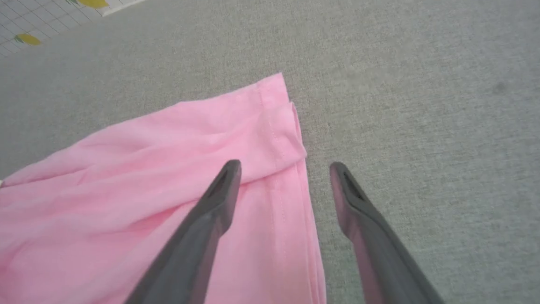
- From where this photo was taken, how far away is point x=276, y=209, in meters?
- 0.132 meters
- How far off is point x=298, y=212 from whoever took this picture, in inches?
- 5.1 inches
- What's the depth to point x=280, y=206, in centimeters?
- 13.1 centimeters
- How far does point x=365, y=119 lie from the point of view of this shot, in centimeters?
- 14.1 centimeters
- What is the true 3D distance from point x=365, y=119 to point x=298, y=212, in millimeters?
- 70 millimeters
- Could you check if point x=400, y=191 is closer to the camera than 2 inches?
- no
